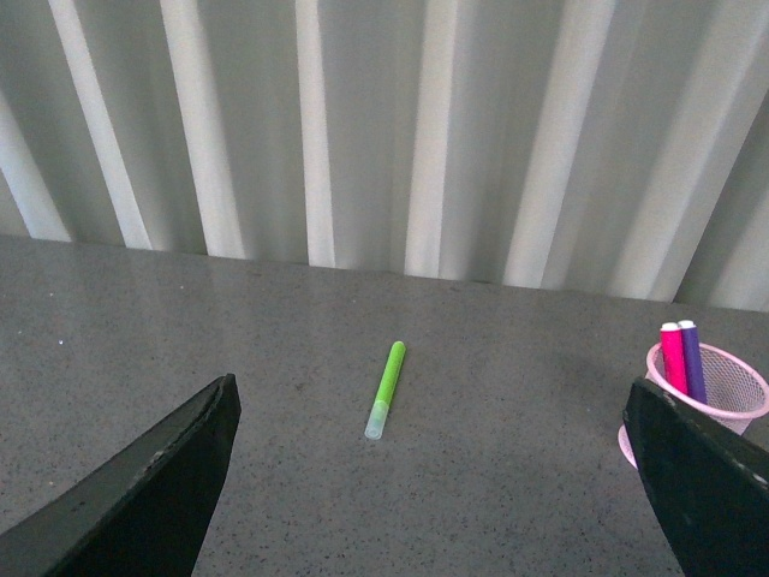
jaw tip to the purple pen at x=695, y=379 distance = 38 cm
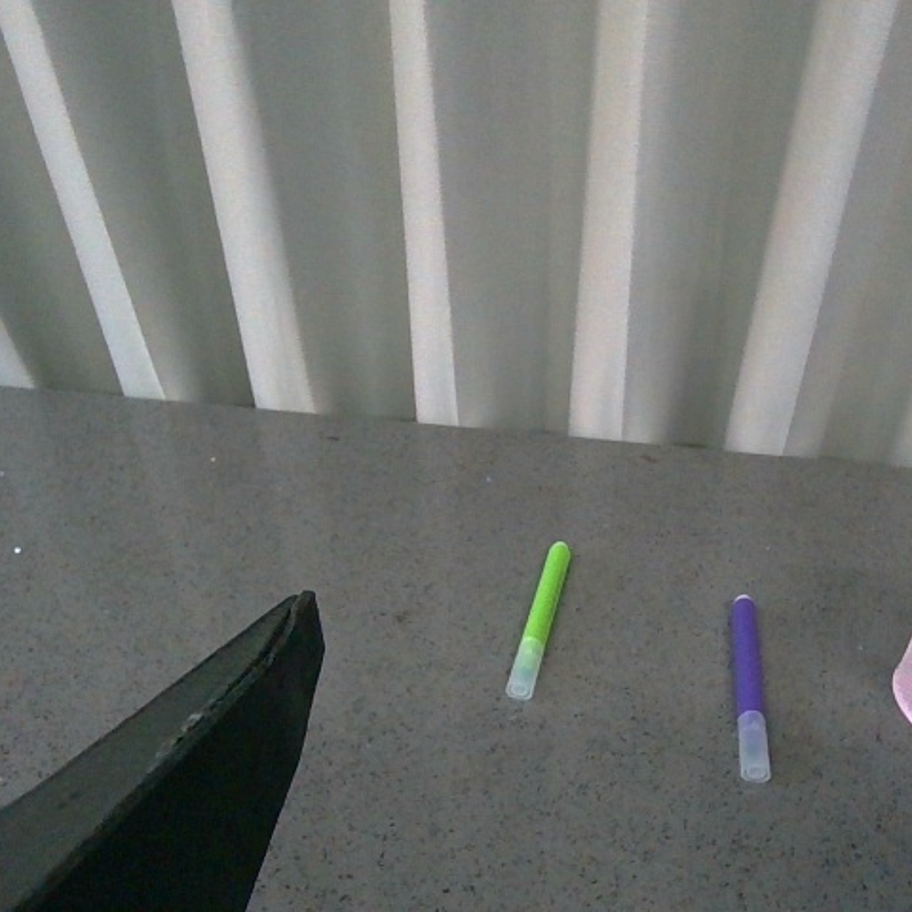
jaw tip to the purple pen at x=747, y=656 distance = 39 cm
